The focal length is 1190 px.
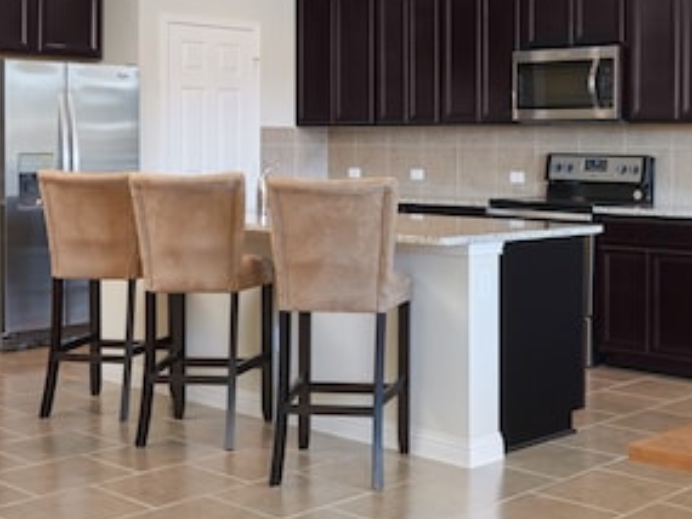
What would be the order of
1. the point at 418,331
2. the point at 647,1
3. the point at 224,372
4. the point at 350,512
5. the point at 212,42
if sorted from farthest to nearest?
the point at 212,42, the point at 647,1, the point at 224,372, the point at 418,331, the point at 350,512

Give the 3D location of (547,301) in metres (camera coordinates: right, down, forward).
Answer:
(0.83, 0.17, 4.94)

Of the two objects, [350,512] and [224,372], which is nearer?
[350,512]

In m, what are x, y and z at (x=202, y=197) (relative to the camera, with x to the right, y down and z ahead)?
(-0.56, -0.24, 4.67)

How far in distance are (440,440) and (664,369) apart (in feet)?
7.40

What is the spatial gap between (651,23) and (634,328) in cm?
175

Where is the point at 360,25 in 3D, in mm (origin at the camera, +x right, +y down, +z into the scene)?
(103, -1664, 8374)

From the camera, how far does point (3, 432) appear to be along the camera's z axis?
5.13 m

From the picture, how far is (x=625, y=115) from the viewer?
6.94 m

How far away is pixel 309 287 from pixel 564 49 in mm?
3481

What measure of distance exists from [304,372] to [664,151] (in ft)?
11.5

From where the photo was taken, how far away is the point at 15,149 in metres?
7.07

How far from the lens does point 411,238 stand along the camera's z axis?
4.50 meters

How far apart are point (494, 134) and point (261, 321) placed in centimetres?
322

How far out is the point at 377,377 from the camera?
4399mm

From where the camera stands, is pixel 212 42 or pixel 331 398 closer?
pixel 331 398

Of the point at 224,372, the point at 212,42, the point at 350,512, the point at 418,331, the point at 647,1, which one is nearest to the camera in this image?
the point at 350,512

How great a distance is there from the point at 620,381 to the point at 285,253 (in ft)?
8.90

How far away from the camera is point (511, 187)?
7943mm

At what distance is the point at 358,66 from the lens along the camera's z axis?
8413 mm

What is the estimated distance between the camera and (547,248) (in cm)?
493

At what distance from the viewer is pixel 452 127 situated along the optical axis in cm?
816

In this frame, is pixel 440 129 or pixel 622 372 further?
pixel 440 129
